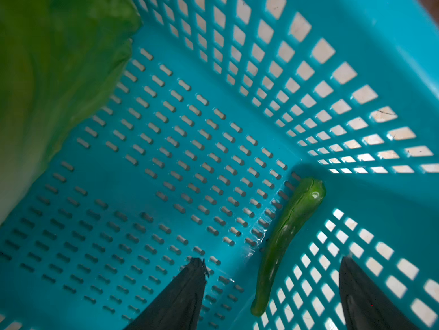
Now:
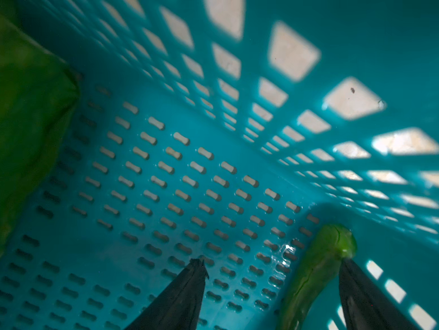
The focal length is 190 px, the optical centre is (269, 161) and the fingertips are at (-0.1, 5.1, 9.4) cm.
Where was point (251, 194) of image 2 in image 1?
[251, 151]
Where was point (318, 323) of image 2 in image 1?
[294, 257]
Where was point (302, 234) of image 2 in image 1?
[286, 187]
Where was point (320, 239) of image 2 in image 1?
[299, 188]
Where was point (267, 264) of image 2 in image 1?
[258, 209]
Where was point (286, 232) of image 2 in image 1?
[275, 184]
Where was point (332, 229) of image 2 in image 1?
[309, 178]
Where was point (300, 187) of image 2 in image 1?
[289, 148]
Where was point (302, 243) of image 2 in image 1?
[286, 194]
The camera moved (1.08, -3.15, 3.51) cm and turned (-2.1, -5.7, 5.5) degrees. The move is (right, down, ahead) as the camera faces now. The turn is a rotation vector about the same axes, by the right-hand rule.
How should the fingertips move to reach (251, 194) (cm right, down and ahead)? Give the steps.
Same point in image 1: (251, 151)
Lens distortion: small
Corrected for the turn = (251, 151) rotated by (2.1, 5.7, -5.5) degrees = (269, 145)
Parallax in y = 145 − 194 = -49 px
Pixels from centre = 145 − 161 = -16 px
Depth = (focal length × move down − pixels from centre × move ahead) ÷ parallax = (190 × (-3.15) − (-16) × 3.51) ÷ (-49) = (-598.5 − (-56.16)) ÷ (-49) = -542.34 ÷ (-49) = 11.1 cm
Right of the camera = (x − centre x) × depth ÷ focal length = (251 − 269) × 11.1 ÷ 190 = -1.1 cm
Down from the camera = (y − centre y) × depth ÷ focal length = (194 − 161) × 11.1 ÷ 190 = 1.9 cm
Offset = (right, down, depth) − fingertips = (-1.1, 1.9, 11.1) − (-0.1, 5.1, 9.4) = (-1.0, -3.2, 1.7) cm
If I closed now, would that point be between the fingertips? no
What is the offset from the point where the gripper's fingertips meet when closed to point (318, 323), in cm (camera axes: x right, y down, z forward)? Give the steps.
Same point in image 1: (294, 257)
Lens distortion: small
Corrected for the turn = (294, 257) rotated by (2.1, 5.7, -5.5) degrees = (322, 247)
Parallax in y = 247 − 323 = -76 px
Pixels from centre = 247 − 161 = 86 px
Depth = (focal length × move down − pixels from centre × move ahead) ÷ parallax = (190 × (-3.15) − 86 × 3.51) ÷ (-76) = (-598.5 − 301.86) ÷ (-76) = -900.36 ÷ (-76) = 11.8 cm
Right of the camera ≈ 3.0 cm
Down from the camera ≈ 9.4 cm
Offset = (right, down, depth) − fingertips = (3.0, 9.4, 11.8) − (-0.1, 5.1, 9.4) = (3.1, 4.3, 2.4) cm
If I closed now, would that point be between the fingertips? no
